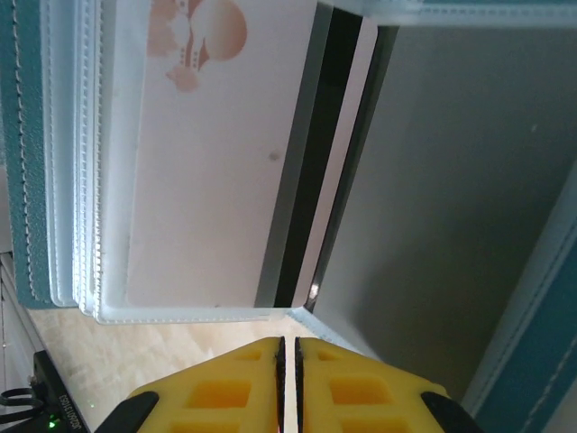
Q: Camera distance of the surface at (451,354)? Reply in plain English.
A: It's 8.9cm away.
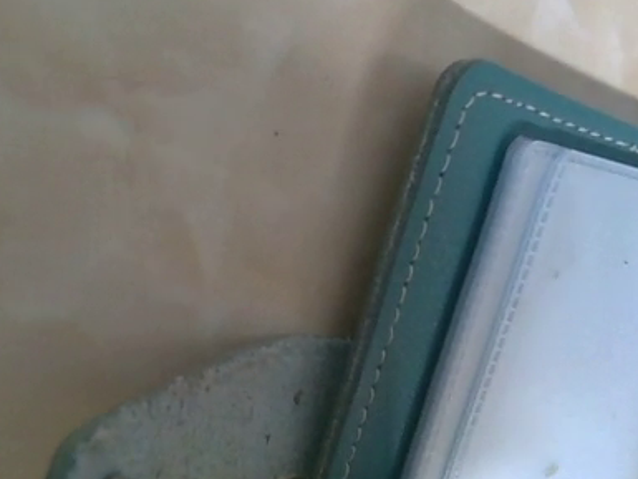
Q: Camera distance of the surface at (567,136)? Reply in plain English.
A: It's 9.1cm away.
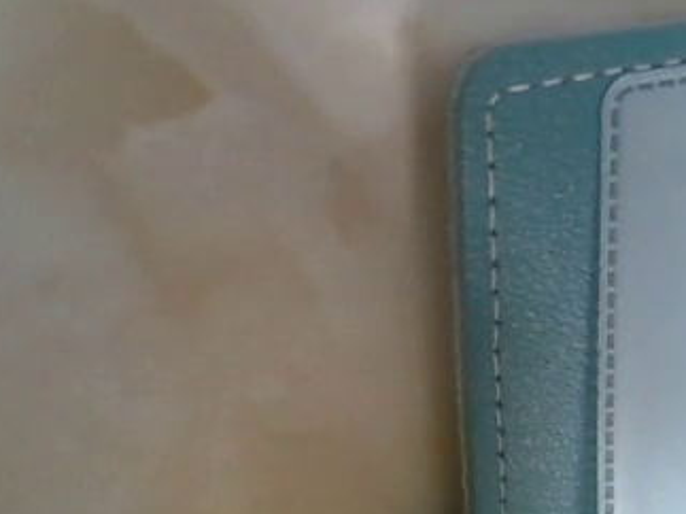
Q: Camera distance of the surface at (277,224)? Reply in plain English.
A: It's 7.3cm away.
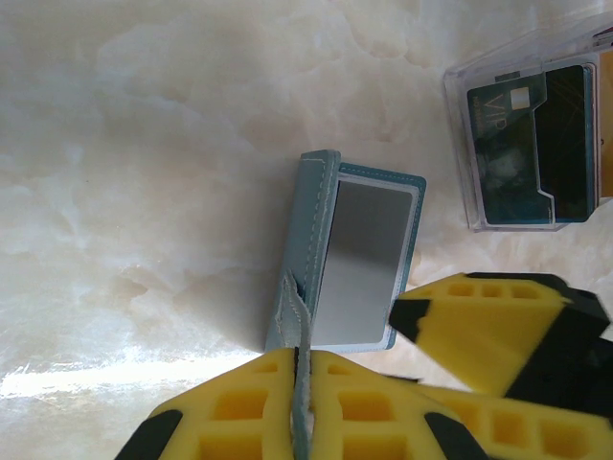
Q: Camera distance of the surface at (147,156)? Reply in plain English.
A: It's 14.6cm away.
